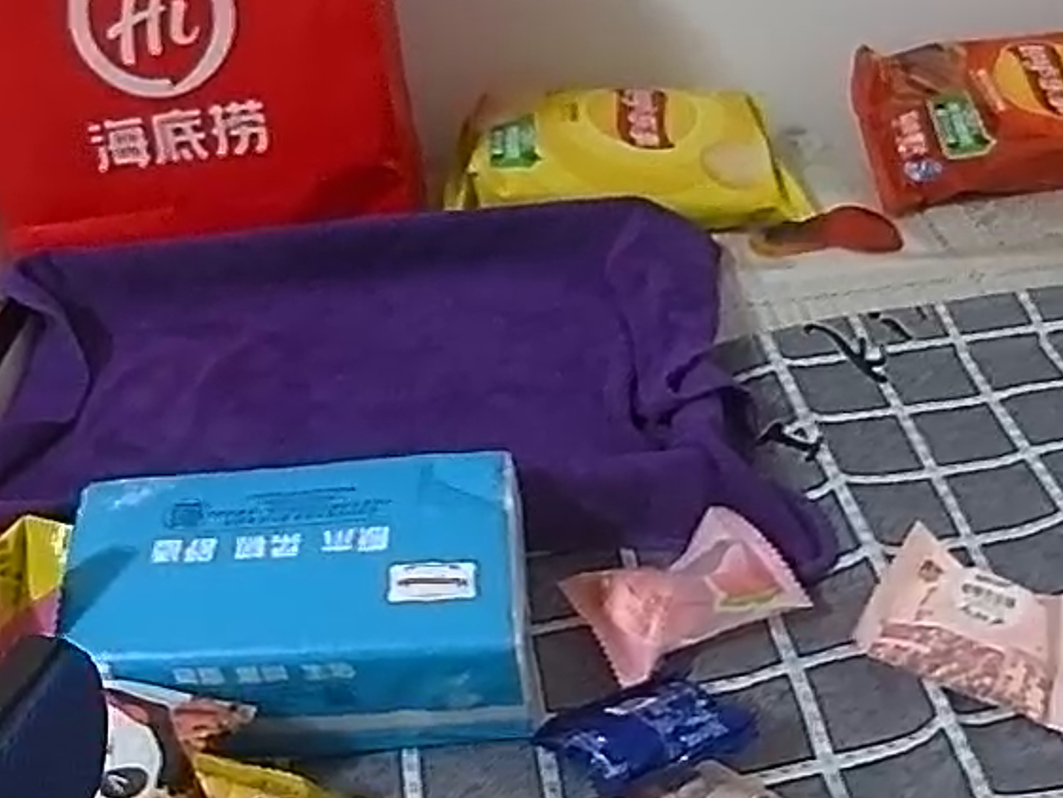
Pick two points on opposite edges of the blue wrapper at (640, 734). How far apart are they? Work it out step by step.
True size: about 5.5 cm
Endpoints: (560, 759), (738, 705)
Size in pixels = sqrt((738 - 560)^2 + (759 - 705)^2) = 186 px
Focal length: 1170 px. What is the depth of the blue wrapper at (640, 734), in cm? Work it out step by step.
Depth = focal length * true size / size in pixels = 1170 * 5.5 / 186 = 34.6 cm
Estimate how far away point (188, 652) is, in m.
0.322
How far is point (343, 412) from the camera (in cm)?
49.7
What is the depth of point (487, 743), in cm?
35.3
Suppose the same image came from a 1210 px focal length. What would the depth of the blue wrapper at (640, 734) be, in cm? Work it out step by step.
Depth = focal length * true size / size in pixels = 1210 * 5.5 / 186 = 35.8 cm
